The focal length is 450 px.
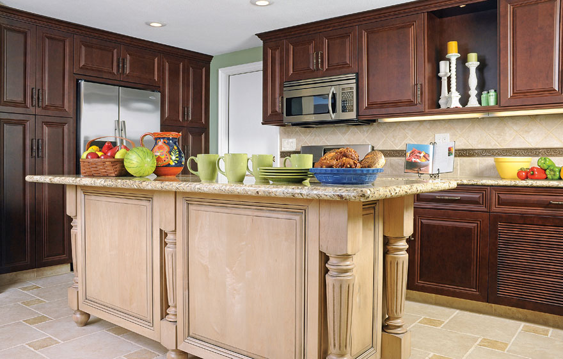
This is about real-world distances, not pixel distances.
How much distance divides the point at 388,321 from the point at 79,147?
3.37 metres

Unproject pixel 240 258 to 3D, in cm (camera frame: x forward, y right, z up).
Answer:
(189, -17, -33)

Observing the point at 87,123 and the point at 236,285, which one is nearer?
the point at 236,285

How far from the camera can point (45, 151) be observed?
400cm

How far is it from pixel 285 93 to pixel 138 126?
5.26 feet

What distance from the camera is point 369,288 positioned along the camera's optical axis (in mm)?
1907

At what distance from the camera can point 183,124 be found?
17.1 feet

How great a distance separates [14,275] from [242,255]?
2.90 metres

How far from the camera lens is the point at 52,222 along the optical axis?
13.3 feet

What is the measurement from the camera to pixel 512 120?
3.54m

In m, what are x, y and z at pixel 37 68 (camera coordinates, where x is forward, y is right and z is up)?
(3.96, -2.15, 0.97)

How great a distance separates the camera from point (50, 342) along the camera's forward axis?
2477 mm

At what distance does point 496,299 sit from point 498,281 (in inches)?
4.7

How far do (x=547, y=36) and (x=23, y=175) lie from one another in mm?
4241

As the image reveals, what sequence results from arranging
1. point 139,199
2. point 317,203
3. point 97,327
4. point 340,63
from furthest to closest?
point 340,63 > point 97,327 > point 139,199 > point 317,203

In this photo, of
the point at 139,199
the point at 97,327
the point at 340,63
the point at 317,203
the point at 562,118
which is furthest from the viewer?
the point at 340,63

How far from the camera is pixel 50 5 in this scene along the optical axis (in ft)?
12.2

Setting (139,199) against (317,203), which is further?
(139,199)

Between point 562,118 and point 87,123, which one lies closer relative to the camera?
point 562,118

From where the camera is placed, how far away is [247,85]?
5344mm

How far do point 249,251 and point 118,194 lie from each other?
94cm

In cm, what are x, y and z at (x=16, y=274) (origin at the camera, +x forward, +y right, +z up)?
(383, -226, -81)

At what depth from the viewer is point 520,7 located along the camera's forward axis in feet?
10.4
